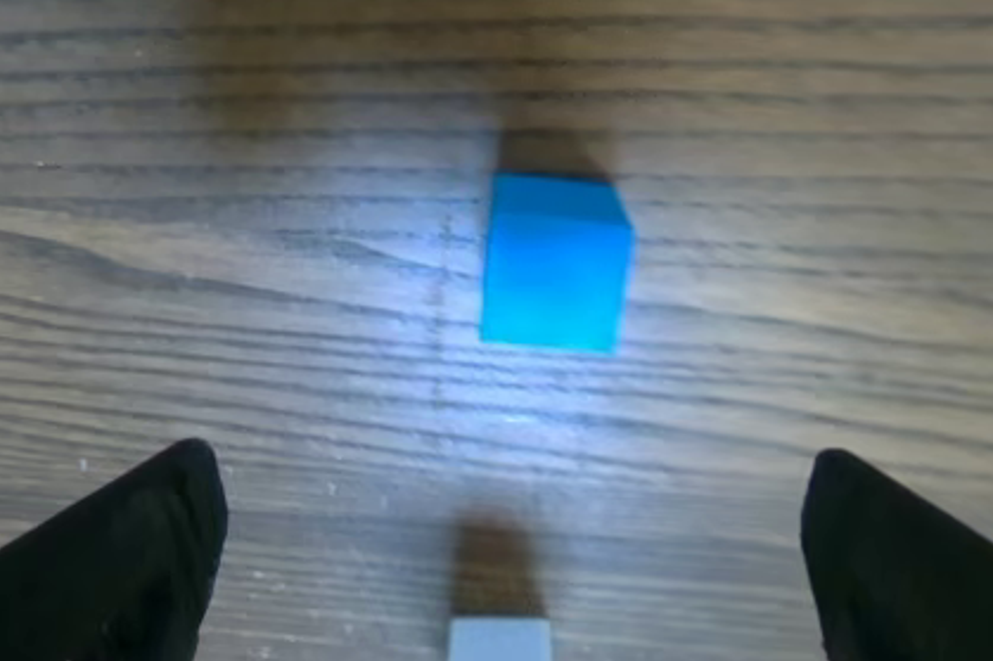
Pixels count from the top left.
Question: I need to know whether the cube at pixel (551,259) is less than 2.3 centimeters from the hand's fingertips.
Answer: No.

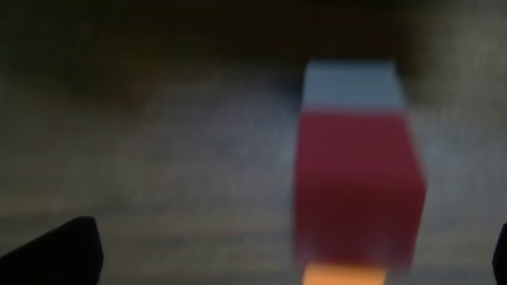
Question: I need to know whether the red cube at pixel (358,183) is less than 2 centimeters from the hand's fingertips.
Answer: No.

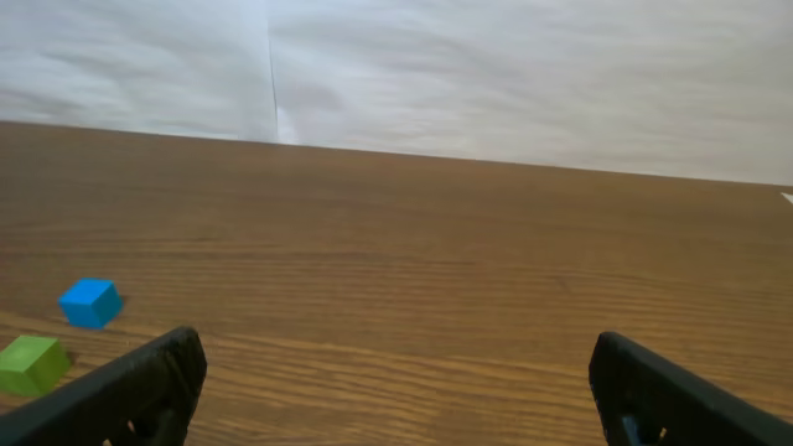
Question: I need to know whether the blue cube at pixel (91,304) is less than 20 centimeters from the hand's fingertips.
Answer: No.

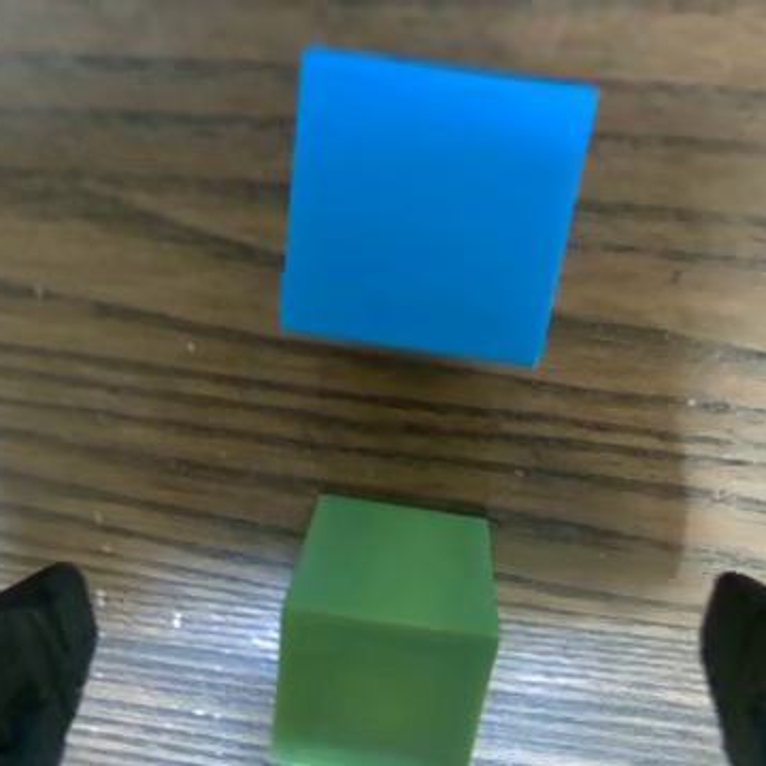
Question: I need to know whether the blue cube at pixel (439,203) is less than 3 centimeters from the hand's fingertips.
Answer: No.

